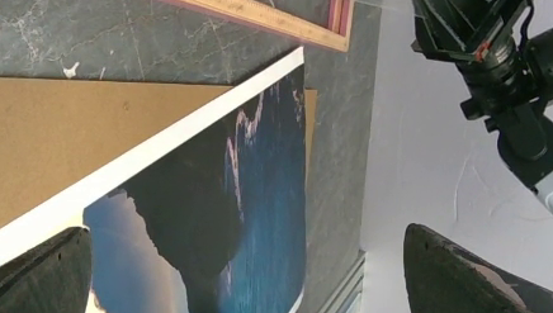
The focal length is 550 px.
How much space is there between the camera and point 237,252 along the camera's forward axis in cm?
46.3

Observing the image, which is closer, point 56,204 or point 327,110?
point 56,204

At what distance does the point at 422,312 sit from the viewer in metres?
0.130

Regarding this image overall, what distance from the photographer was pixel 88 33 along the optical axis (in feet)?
0.901

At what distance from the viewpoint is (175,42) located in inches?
13.52

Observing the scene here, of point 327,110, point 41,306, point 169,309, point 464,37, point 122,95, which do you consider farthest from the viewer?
point 327,110

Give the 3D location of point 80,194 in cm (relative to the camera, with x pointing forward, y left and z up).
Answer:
(28.0, 10.2, -2.0)

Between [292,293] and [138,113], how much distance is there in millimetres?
356

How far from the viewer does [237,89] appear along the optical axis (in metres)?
0.418

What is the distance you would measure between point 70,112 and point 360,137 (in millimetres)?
569

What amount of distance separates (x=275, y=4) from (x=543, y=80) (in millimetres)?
277

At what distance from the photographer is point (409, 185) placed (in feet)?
2.850

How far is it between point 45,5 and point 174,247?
0.184 m

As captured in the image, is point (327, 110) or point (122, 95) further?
point (327, 110)

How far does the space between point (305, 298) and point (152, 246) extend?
0.355m

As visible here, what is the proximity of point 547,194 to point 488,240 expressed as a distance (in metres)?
0.307

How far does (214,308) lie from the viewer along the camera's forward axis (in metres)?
0.439

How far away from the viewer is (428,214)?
0.869m

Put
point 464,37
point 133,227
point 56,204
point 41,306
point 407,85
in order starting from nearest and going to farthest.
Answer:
1. point 41,306
2. point 56,204
3. point 133,227
4. point 464,37
5. point 407,85

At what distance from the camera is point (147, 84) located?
1.042ft

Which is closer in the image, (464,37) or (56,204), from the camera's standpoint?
(56,204)

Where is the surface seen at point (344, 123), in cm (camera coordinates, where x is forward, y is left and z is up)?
(70.8, -8.6, 4.2)

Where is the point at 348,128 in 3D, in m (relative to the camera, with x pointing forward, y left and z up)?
(0.727, -0.093, 0.036)
